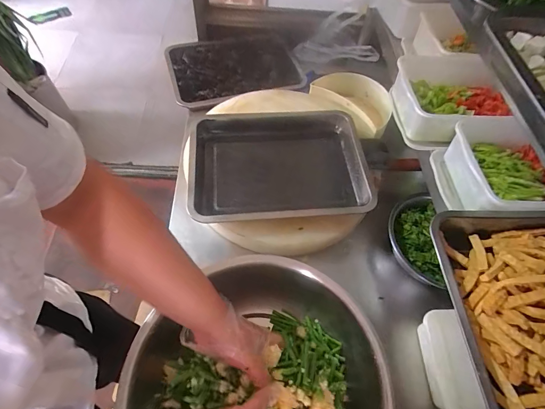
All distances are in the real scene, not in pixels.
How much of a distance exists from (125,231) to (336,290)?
1.129 feet

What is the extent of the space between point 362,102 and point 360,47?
17.2cm

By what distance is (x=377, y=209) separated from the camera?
30.85 inches

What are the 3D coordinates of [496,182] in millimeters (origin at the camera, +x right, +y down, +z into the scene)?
(367, -35, 522)

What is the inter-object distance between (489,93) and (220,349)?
2.369 ft

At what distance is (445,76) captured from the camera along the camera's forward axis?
68.7cm

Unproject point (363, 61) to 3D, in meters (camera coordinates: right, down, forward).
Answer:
(0.304, -0.476, 1.063)

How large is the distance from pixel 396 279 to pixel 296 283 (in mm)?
287

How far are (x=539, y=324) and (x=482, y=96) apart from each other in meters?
0.472

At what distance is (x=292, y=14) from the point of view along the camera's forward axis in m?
1.111

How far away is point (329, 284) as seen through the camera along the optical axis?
21.52 inches

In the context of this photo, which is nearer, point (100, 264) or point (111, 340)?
point (100, 264)

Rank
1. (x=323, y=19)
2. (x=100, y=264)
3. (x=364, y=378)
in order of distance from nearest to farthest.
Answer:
1. (x=100, y=264)
2. (x=364, y=378)
3. (x=323, y=19)

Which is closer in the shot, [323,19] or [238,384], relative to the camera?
[238,384]

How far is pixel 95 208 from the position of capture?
380 mm

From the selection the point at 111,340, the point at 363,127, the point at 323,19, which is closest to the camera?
the point at 111,340

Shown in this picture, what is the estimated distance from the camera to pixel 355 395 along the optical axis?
0.556 metres

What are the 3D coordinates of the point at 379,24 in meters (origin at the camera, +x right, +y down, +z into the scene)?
(0.300, -0.507, 0.897)

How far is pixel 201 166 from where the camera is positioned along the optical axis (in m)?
0.733

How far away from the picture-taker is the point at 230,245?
0.730m

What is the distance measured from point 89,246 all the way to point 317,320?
0.421 metres

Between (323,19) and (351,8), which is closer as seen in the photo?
(351,8)

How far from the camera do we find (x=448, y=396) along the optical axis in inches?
21.54
